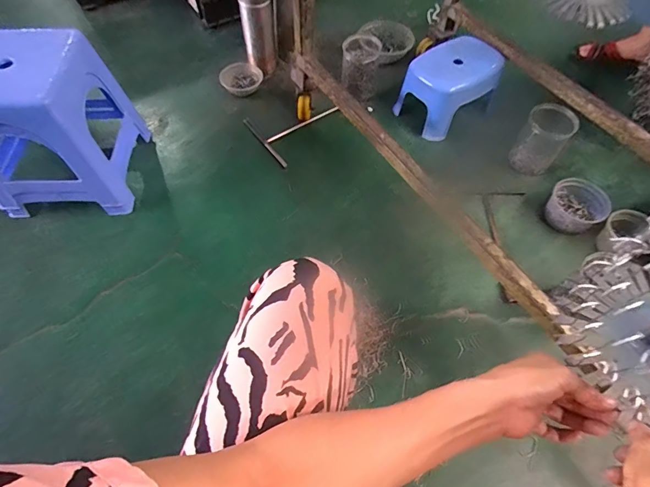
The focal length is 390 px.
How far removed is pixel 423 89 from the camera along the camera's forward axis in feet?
3.29

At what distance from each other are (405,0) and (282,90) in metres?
0.83

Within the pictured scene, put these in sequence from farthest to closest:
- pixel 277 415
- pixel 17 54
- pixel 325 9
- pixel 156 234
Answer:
1. pixel 325 9
2. pixel 156 234
3. pixel 17 54
4. pixel 277 415

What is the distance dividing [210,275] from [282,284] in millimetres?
483

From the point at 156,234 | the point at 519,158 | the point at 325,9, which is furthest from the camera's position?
the point at 325,9

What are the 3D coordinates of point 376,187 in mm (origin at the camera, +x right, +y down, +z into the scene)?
(125, -137, 948)

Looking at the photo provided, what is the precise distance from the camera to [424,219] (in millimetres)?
898

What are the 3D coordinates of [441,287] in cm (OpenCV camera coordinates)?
(24.0, 9.1, 80.7)

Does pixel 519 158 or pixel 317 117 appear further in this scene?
pixel 317 117

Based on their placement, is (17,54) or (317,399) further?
(17,54)

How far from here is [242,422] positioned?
35.5 cm

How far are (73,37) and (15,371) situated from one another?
0.63 meters

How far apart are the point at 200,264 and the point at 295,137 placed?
1.402 ft

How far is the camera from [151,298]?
0.78m

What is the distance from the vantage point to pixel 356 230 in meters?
0.90

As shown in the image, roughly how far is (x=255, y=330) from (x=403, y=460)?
6.70 inches

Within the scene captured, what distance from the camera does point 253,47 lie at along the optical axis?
3.682 feet

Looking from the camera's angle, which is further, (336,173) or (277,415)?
(336,173)

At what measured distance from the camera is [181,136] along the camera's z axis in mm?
1028

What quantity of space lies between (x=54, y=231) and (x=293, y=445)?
80.3 centimetres

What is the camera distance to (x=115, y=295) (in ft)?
2.54

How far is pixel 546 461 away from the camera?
0.65 metres

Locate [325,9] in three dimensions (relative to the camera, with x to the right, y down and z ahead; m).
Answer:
(0.003, -0.908, 1.515)
